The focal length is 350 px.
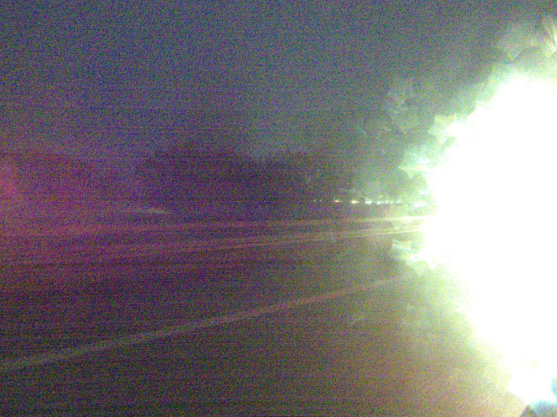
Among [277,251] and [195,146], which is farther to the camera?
[195,146]

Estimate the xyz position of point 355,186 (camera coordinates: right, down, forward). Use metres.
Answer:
(4.79, -1.31, 21.44)

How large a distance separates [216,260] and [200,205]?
4245 millimetres

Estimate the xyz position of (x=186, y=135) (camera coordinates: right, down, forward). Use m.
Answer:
(-3.22, -2.49, 12.22)

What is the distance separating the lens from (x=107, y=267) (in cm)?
764

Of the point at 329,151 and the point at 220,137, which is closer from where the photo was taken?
the point at 220,137

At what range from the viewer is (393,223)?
15.7m

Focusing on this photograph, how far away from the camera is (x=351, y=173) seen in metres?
20.3

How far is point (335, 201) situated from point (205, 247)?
496 inches

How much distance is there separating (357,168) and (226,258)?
46.9 feet

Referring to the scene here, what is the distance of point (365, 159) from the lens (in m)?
21.7

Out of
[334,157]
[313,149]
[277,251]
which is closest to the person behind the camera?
[277,251]

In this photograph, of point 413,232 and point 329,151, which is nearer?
point 413,232

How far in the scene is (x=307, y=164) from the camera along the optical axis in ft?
72.7

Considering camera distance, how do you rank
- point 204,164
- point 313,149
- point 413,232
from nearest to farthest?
point 204,164
point 413,232
point 313,149

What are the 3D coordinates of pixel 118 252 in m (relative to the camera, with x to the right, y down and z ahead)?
(-3.52, 0.93, 7.70)

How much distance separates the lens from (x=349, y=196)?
790 inches

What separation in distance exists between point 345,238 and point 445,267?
4.53 m

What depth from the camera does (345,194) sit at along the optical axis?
20401 mm

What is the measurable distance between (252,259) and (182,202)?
15.4 ft

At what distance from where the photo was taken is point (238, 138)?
12.3 meters

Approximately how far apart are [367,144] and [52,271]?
55.3 feet

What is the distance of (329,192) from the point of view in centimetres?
2017
